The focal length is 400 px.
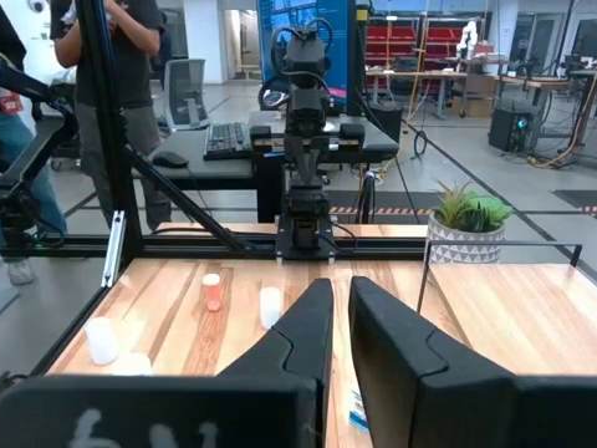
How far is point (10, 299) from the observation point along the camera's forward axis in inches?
26.49

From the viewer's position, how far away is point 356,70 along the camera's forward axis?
1.206m

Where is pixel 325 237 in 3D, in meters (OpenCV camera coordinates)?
(0.057, 0.028, 0.859)

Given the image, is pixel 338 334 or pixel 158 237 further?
pixel 158 237

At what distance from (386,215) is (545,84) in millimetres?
2670

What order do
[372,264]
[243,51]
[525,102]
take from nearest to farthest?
[372,264] < [525,102] < [243,51]

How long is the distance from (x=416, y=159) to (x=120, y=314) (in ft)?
13.146

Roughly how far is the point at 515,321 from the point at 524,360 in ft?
0.209

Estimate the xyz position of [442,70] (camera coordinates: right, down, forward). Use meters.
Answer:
(1.634, -1.745, 4.560)

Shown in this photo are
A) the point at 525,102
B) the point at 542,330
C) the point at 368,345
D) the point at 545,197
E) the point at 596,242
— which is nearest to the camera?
the point at 368,345

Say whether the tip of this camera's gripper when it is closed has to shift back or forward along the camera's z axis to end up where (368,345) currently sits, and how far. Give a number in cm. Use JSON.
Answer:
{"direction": "back", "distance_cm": 2.1}

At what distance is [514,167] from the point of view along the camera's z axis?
4051mm

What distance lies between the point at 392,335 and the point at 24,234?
958 mm

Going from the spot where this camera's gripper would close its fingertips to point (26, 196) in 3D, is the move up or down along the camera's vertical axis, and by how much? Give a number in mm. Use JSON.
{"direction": "up", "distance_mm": 75}

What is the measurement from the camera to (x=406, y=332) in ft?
0.238

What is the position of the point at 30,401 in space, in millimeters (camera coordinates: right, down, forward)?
(-24, 16, 36)

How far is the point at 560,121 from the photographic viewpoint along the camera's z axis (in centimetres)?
457.1

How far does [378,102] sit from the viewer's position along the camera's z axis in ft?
12.288

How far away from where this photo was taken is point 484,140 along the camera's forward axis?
5.021 meters

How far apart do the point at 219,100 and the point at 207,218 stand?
12.311 ft

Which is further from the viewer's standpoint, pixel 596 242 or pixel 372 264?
pixel 596 242

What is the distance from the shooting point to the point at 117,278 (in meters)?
0.778

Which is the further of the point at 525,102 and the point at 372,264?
the point at 525,102

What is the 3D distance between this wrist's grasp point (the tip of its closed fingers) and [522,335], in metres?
0.381

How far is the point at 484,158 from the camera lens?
14.206 feet

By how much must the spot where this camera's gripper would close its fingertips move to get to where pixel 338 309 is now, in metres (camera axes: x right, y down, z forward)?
(0.058, 0.127, 0.585)

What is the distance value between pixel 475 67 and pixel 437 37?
22.62 inches
